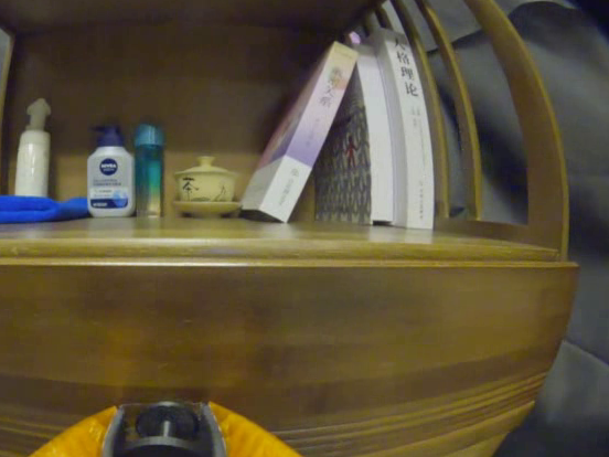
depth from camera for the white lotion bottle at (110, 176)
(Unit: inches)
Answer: 15.7
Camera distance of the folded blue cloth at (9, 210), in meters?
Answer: 0.273
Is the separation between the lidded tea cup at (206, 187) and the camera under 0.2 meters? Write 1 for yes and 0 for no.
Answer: 0
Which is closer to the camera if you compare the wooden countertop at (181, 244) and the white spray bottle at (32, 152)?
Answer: wooden countertop
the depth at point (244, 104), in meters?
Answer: 0.497
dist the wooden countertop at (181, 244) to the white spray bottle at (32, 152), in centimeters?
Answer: 41.5
